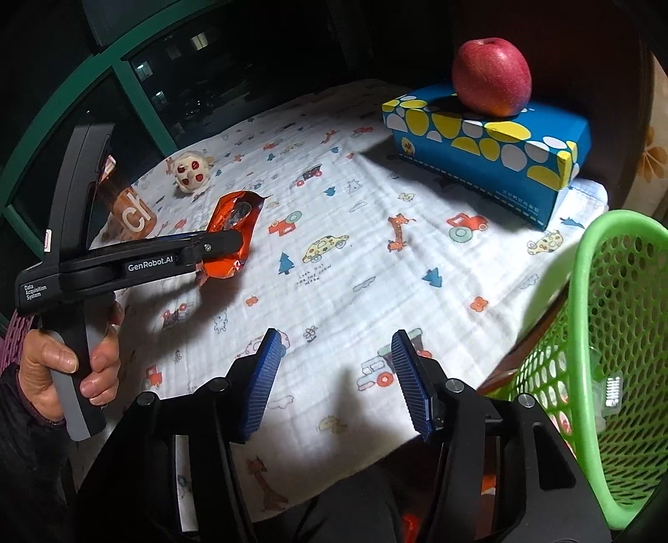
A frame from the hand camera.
<question>Please tell me the depth of the point at (306,159) as seen from the camera. Tell me briefly.</question>
<answer>Depth: 395 millimetres.</answer>
<question>depth from camera for the point at (339,238)
Answer in a sentence.</question>
<answer>The depth is 264 millimetres.</answer>
<question>Compute the norm of the vector from the cloth @ (355,272) to the red apple @ (493,75). Answer in a sentence.</question>
<answer>They're about 222 millimetres apart.</answer>
<question>I'd like the distance from the camera to the red apple @ (493,75). Tell me briefly.</question>
<answer>About 139 millimetres.</answer>
